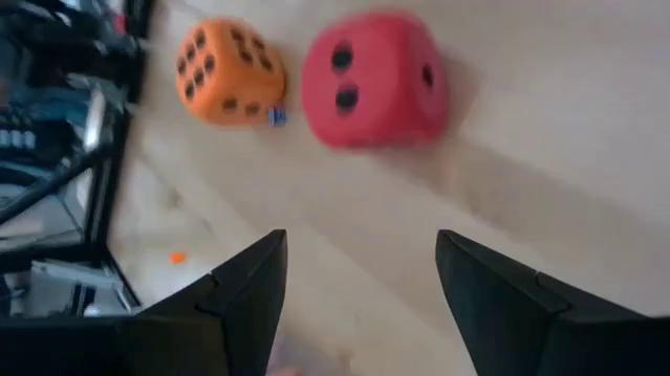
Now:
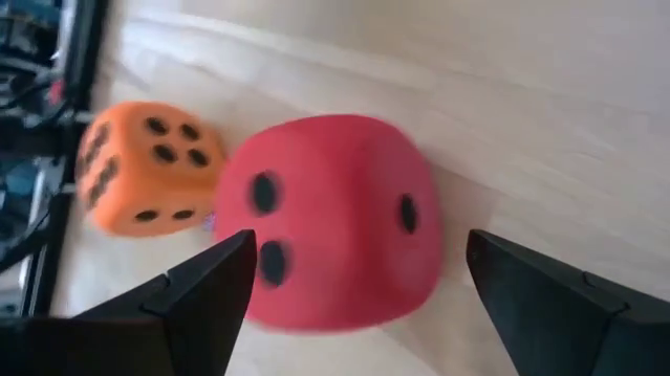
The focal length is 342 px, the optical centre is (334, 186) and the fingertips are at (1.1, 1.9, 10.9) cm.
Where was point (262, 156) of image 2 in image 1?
[339, 36]
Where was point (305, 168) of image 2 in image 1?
[368, 41]
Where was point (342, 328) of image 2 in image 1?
[385, 142]
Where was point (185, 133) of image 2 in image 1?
[255, 44]
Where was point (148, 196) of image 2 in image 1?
[236, 85]
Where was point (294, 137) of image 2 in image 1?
[358, 24]
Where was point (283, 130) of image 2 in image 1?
[350, 21]
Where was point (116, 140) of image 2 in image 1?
[211, 43]
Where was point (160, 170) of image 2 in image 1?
[244, 66]
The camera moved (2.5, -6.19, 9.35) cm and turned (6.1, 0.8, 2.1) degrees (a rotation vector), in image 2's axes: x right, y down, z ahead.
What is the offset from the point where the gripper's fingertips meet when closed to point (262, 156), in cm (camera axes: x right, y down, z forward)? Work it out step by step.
Same point in image 1: (339, 36)
Lens distortion: small
With the camera's turn undone = (339, 36) rotated by (-6.1, -0.8, -2.1) degrees = (329, 78)
Disparity in y = 78 − 156 = -78 px
Pixels from centre = 78 − 186 = -108 px
Depth = (focal length × move down − pixels from centre × move ahead) / disparity = (342 × (-6.19) − (-108) × 9.35) / (-78) = (-2116.98 − (-1009.8)) / (-78) = -1107.18 / (-78) = 14.2 cm
Right of the camera = (x − centre x) × depth / focal length = (262 − 334) × 14.2 / 342 = -3.0 cm
Down from the camera = (y − centre y) × depth / focal length = (156 − 186) × 14.2 / 342 = -1.2 cm
Offset = (right, down, depth) − fingertips = (-3.0, -1.2, 14.2) − (1.1, 1.9, 10.9) = (-4.1, -3.1, 3.3) cm
Between the fingers? no
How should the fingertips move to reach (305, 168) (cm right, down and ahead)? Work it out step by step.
Same point in image 1: (368, 41)
Lens distortion: small
With the camera's turn undone = (368, 41) rotated by (-6.1, -0.8, -2.1) degrees = (358, 81)
Disparity in y = 81 − 168 = -87 px
Pixels from centre = 81 − 186 = -105 px
Depth = (focal length × move down − pixels from centre × move ahead) / disparity = (342 × (-6.19) − (-105) × 9.35) / (-87) = (-2116.98 − (-981.75)) / (-87) = -1135.23 / (-87) = 13.0 cm
Right of the camera = (x − centre x) × depth / focal length = (305 − 334) × 13.0 / 342 = -1.1 cm
Down from the camera = (y − centre y) × depth / focal length = (168 − 186) × 13.0 / 342 = -0.7 cm
Offset = (right, down, depth) − fingertips = (-1.1, -0.7, 13.0) − (1.1, 1.9, 10.9) = (-2.2, -2.6, 2.1) cm
Between the fingers? no
